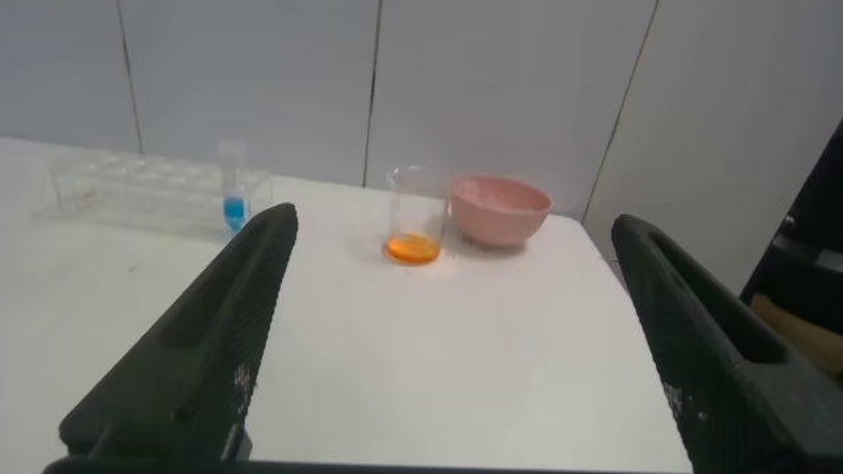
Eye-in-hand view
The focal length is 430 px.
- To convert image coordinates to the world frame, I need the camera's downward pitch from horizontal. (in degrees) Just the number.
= 26
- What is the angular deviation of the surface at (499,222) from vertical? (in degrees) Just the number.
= 17
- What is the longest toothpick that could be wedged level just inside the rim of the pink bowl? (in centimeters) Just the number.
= 14
